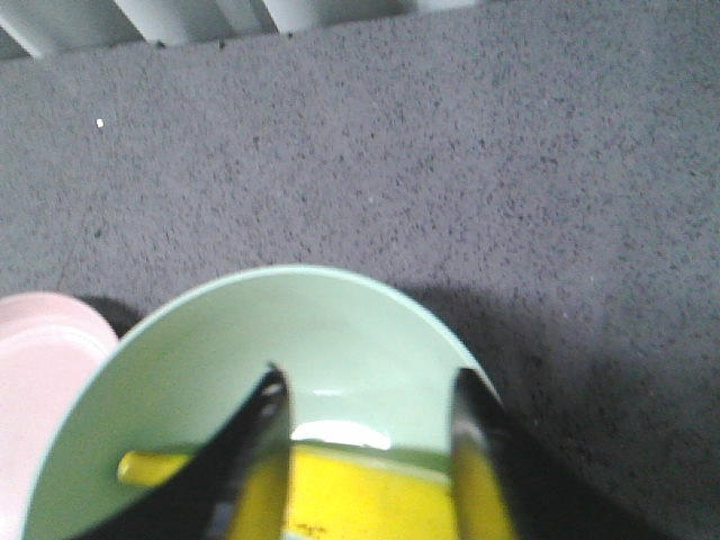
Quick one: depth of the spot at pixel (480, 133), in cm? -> ~35.3 cm
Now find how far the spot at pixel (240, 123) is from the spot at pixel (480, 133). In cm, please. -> ~17.9 cm
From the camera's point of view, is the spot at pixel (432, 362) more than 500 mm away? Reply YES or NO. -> NO
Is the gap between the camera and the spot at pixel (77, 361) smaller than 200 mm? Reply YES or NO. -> NO
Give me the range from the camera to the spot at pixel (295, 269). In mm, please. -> ~231 mm
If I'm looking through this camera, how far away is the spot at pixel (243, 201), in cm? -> ~37.6 cm
